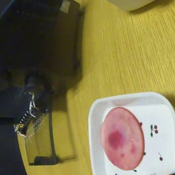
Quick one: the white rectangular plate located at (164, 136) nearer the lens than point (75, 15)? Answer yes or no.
yes
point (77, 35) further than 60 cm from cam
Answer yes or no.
no
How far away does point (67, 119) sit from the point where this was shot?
34.0 cm
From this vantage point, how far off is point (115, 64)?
24.7 cm
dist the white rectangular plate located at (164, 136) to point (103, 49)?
19.8 cm
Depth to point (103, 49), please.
28.7 cm
